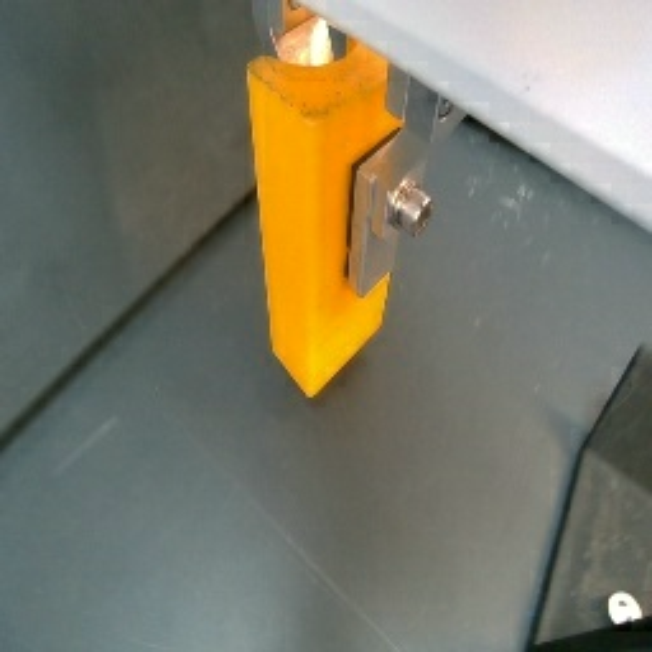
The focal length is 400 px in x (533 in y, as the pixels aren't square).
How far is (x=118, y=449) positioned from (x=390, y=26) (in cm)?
17.0

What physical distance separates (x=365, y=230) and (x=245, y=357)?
0.10 m

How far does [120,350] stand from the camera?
203 mm

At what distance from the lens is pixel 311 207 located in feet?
0.40

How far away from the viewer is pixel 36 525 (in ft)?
0.54

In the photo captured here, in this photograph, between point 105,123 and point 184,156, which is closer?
point 105,123

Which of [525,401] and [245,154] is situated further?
[245,154]

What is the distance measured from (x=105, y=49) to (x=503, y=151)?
25.3 cm

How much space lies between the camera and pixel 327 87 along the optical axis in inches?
4.47

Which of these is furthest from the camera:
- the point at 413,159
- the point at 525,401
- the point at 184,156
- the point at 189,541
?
the point at 184,156

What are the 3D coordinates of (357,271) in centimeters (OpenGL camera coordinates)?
(1.4, 1.5, -14.1)

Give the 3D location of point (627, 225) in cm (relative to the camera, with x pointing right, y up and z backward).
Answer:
(19.7, 5.0, -25.2)

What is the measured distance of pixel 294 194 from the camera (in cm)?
12.5

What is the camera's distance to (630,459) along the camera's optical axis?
17.0 centimetres

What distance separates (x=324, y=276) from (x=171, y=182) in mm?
120

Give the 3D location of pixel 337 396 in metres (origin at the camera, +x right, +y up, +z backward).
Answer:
(0.009, -0.024, -0.194)

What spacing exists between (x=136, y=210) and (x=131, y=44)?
0.209ft

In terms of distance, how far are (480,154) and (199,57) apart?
192 mm

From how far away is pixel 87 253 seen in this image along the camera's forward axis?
0.630 ft

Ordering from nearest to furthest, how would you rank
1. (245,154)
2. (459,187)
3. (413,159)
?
(413,159) → (245,154) → (459,187)

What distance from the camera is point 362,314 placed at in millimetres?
180

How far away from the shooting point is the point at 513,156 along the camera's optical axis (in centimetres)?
28.1

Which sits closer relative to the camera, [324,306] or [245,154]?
[324,306]
